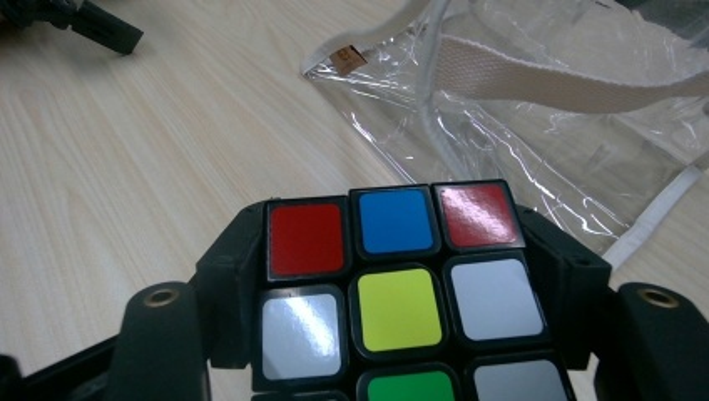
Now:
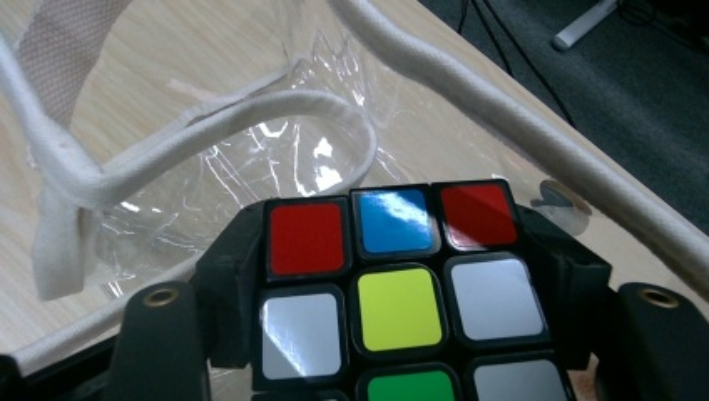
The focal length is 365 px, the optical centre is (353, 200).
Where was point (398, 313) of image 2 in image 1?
moved
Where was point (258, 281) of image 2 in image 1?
on the gripper
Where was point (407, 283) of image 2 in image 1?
moved
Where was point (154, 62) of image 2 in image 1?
[364, 0]
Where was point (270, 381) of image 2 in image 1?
on the gripper
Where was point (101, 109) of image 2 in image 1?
[331, 23]
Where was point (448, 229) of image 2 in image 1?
moved
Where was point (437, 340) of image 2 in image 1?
moved
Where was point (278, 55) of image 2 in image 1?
[454, 0]
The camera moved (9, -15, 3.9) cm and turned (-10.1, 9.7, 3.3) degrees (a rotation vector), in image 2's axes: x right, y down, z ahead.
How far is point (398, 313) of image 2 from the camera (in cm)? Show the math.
Same point in image 1: it moved, so can't triangulate
Depth ≈ 7.3 cm
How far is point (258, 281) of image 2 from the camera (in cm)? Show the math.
Same point in image 1: it moves with the camera, so can't triangulate
Depth ≈ 7.8 cm
